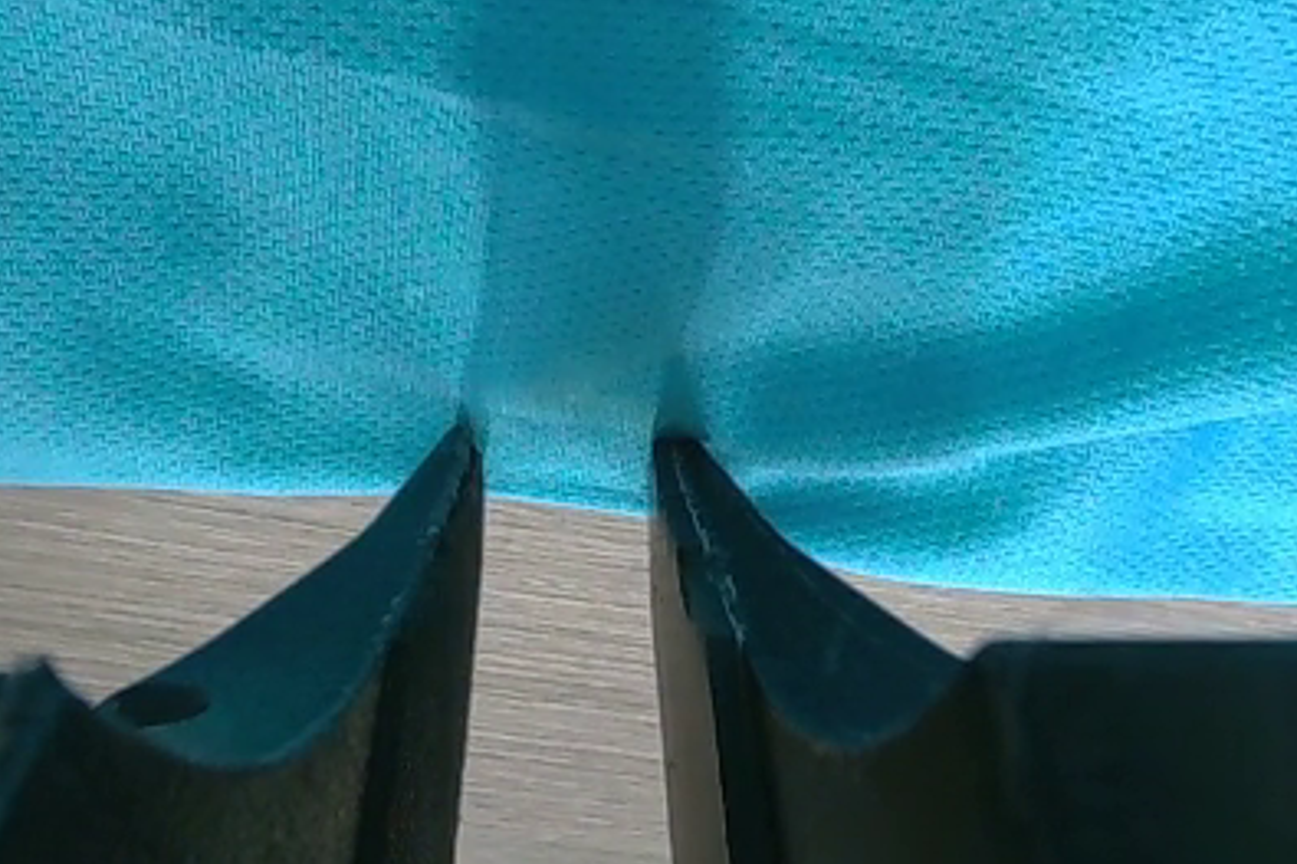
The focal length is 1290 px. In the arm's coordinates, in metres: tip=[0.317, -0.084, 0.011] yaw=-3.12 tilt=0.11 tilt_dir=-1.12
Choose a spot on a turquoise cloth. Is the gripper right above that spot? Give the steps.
Turquoise cloth: pixel (976, 8)
Going straight down, the gripper lands at: (574, 451)
Gap right in the image: about 0.032 m
Gap up in the image: about 0.065 m
Image right, in the arm's axes = (cos(yaw), sin(yaw)) = (cos(-3.12), sin(-3.12)) = (-1.000, -0.022)
Image up, in the arm's axes = (-sin(yaw), cos(yaw)) = (0.022, -1.000)
Move = gap right * image right + gap up * image up = 0.032 * (-1.000, -0.022) + 0.065 * (0.022, -1.000) = (-0.031, -0.066) m
Goal = tip + move = (0.317, -0.084) + (-0.031, -0.066) = (0.286, -0.150) m
Distance to move = sqrt((-0.031)^2 + (-0.066)^2) = 0.073 m
Lined up (within 0.02 m)? 0.073 >= 0.02, so no
